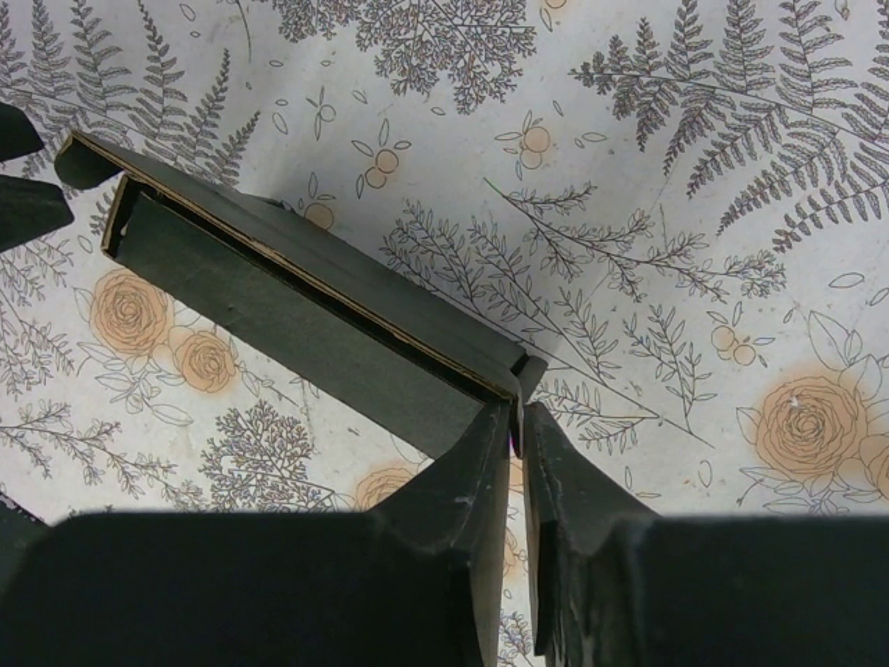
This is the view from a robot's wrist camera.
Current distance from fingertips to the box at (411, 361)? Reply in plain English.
roughly 3.3 cm

